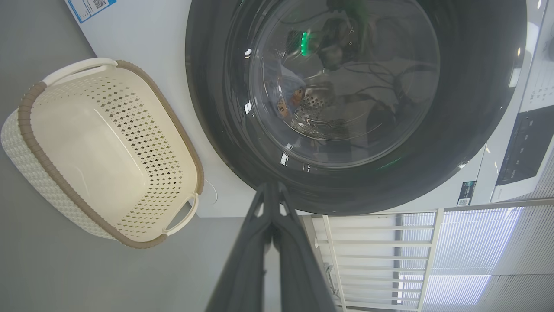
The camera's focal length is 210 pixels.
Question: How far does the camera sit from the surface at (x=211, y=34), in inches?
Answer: 11.7 inches.

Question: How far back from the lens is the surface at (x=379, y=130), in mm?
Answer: 346 millimeters.

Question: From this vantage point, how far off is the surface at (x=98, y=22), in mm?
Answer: 357 millimeters.

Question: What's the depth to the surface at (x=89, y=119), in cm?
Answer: 39.3 centimeters.

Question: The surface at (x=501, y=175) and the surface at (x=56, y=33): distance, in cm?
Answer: 84.6 centimeters.

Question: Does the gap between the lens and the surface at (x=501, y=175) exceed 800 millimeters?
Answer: No.

